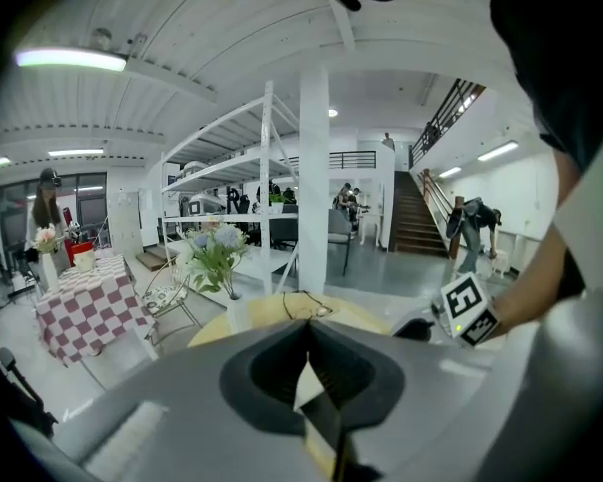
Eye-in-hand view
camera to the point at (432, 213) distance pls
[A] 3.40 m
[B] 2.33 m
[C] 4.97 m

A

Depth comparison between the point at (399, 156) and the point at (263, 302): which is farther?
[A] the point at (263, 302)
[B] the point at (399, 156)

B

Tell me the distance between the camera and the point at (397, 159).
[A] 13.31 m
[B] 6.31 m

B

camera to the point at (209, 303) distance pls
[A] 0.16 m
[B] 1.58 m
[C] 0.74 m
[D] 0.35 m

B

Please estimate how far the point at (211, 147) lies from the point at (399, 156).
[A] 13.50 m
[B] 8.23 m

B

